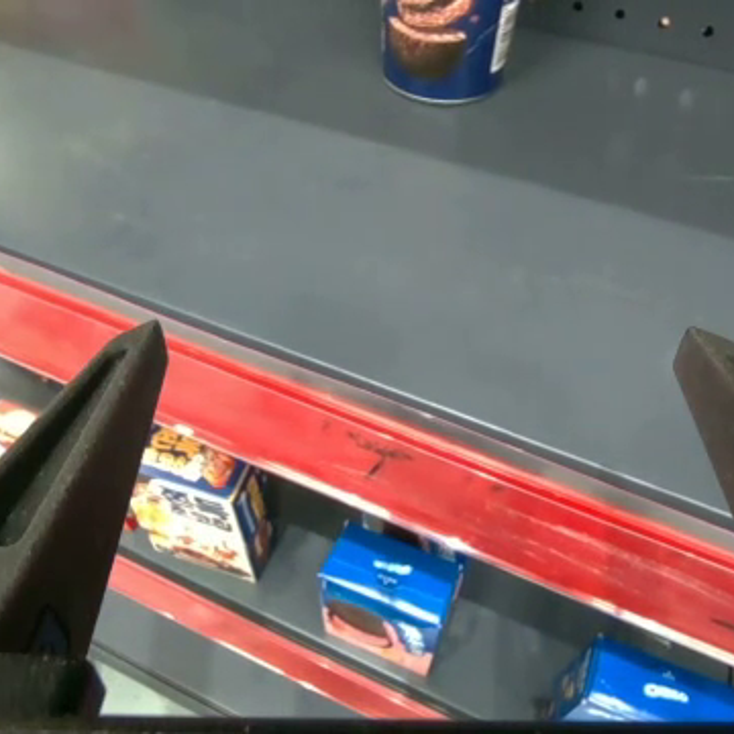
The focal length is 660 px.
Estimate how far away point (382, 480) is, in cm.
28.3
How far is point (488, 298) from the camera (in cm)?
28.8
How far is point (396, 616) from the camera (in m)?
0.505
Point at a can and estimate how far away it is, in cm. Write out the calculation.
Location: (449, 41)
Edges: (382, 51), (506, 51)
Size in the image = 506 - 382 = 124 px
Physical size ≈ 7.1 cm
Distance = focal length · physical size / size in the image = 660 · 7.1 / 124 = 37.8 cm
